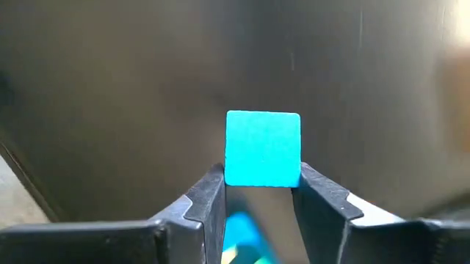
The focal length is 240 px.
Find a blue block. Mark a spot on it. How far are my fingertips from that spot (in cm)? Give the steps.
Where the fingertips would meet: at (262, 173), depth ≈ 10.9 cm
Blue block: at (261, 132), depth ≈ 9.8 cm
Ahead = object depth − fingertip depth = 9.8 − 10.9 = -1.1 cm
Right of the fingertips ≈ -0.1 cm
Down from the fingertips ≈ -1.9 cm
Straight-line distance = √(ahead² + right² + down²) = √((-1.1)² + (-0.1)² + (-1.9)²) = 2.2 cm
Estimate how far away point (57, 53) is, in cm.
24.6
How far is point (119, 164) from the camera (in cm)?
27.7
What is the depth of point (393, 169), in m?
0.335
